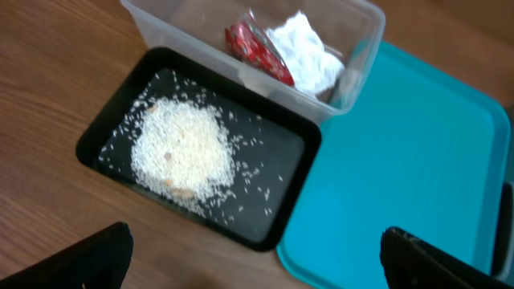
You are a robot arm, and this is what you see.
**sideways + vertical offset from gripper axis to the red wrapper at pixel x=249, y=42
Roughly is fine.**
Left: 1cm / up: 4cm

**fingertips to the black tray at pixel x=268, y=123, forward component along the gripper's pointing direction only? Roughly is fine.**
30cm

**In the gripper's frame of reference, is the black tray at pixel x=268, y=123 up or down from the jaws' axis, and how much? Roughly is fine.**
Down: 7cm

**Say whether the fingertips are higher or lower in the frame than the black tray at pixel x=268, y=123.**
Lower

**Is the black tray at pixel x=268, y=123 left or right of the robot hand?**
Right

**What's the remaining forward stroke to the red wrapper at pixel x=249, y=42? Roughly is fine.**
34cm

